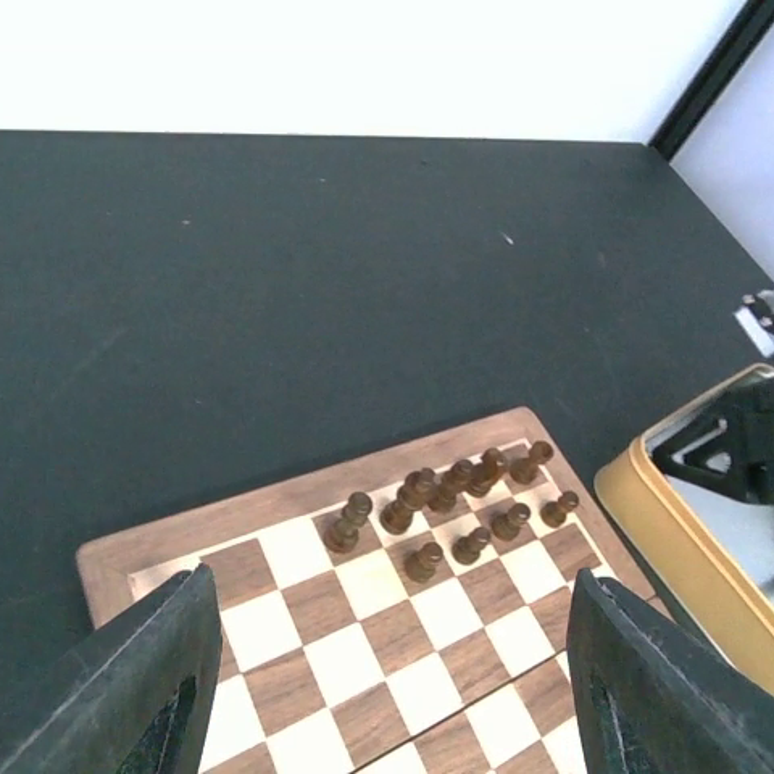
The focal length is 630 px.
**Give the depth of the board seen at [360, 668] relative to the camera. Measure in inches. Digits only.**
11.9

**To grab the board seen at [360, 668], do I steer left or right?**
left

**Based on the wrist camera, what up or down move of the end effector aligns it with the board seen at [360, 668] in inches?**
down 7.1

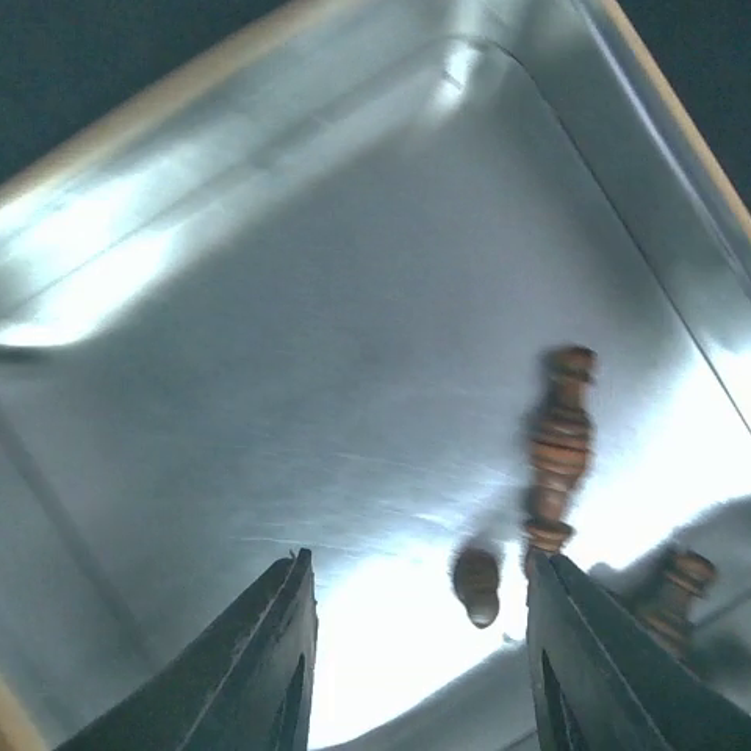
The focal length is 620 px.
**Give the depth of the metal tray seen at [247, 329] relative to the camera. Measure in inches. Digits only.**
6.8

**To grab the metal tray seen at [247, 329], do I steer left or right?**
left

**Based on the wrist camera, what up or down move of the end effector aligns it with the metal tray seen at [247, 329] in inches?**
up 0.3

